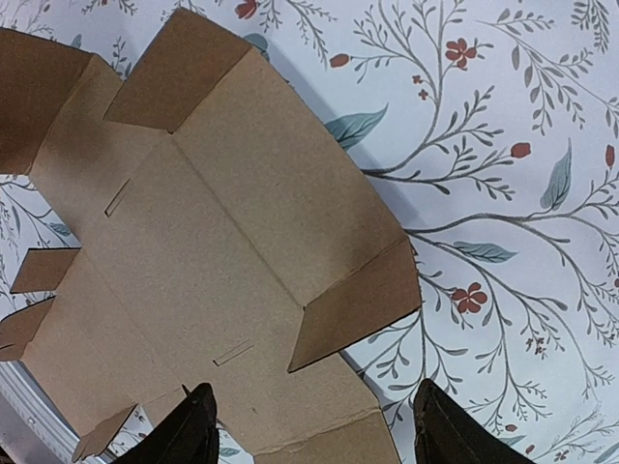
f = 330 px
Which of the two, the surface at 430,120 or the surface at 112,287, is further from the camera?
The surface at 112,287.
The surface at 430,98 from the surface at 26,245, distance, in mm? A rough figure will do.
295 mm.
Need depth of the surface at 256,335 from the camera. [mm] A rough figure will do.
160 mm.
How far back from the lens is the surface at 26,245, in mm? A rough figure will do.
197 mm.
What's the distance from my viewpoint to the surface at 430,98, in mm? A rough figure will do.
120 mm.
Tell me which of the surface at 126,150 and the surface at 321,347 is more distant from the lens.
The surface at 126,150.
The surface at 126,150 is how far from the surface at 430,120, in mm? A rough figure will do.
151 mm.
